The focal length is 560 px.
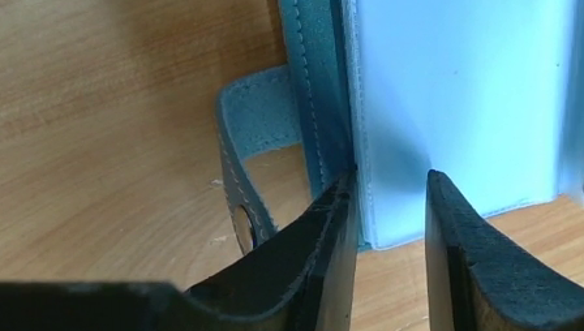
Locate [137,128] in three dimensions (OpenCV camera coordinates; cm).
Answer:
(-3.4, -0.9, 13.6)

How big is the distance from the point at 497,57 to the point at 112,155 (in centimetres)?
9.5

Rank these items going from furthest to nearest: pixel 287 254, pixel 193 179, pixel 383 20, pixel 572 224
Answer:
1. pixel 572 224
2. pixel 193 179
3. pixel 383 20
4. pixel 287 254

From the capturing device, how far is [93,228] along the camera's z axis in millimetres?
149

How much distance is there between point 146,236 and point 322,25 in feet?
0.232

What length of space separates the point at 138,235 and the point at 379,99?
7.0 centimetres

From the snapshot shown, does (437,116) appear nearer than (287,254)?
No

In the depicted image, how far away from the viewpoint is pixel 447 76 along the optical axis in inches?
5.25

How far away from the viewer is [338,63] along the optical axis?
0.427 feet

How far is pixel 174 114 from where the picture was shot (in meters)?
0.136

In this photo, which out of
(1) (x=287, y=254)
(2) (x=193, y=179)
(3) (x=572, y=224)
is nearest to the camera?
(1) (x=287, y=254)

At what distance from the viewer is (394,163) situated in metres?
0.144

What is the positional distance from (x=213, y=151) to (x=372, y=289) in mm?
72

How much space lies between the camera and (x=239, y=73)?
0.437 feet

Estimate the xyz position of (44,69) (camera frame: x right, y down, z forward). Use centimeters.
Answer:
(-5.0, -2.0, 12.6)

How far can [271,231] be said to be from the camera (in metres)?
0.117

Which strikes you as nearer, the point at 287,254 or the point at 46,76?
the point at 287,254

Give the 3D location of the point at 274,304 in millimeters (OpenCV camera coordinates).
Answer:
(-2, 16, 69)

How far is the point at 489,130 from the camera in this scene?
0.145 m

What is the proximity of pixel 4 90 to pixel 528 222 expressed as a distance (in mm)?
150

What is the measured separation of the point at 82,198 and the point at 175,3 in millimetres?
52

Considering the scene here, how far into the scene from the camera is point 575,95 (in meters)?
0.145

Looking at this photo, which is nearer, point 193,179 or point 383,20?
point 383,20
